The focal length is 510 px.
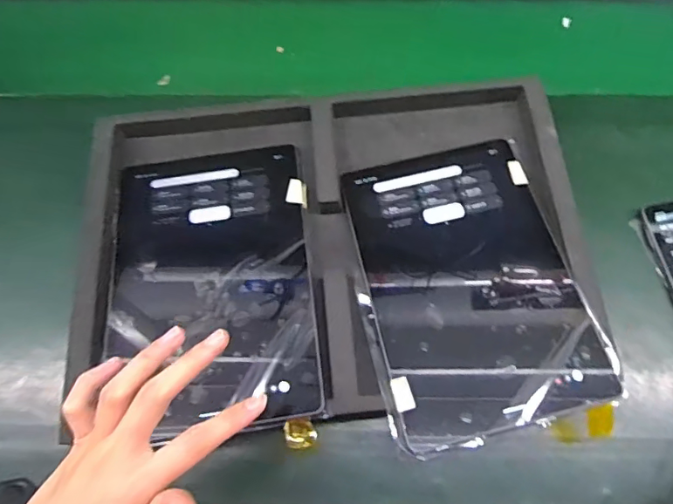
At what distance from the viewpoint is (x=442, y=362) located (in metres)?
0.389

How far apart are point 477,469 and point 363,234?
21.6 cm

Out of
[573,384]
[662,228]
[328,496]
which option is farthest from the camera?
[662,228]

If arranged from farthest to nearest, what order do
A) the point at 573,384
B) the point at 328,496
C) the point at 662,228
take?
the point at 662,228, the point at 328,496, the point at 573,384

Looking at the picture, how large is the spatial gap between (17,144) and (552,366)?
0.703m

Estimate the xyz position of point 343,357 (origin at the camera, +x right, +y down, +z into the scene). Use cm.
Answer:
(0.6, 8.4, 40.6)

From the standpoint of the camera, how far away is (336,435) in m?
0.426

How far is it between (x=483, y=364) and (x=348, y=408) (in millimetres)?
109

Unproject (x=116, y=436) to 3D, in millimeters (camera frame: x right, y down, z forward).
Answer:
(-113, 96, 274)

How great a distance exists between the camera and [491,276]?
423 millimetres

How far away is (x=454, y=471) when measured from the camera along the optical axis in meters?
0.399

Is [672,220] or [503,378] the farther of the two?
[672,220]

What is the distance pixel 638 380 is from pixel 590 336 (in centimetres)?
8.1

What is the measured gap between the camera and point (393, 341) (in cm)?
40.2

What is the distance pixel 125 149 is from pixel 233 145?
0.104 m

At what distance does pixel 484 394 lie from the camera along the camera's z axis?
37.4 centimetres

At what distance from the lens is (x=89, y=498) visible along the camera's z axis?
10.63 inches

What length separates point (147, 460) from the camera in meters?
0.272

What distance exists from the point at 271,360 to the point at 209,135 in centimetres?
27.2

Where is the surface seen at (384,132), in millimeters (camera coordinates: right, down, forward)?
(48, -119, 503)

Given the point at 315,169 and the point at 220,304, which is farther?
the point at 315,169

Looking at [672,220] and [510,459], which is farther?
[672,220]

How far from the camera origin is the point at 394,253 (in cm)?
43.9
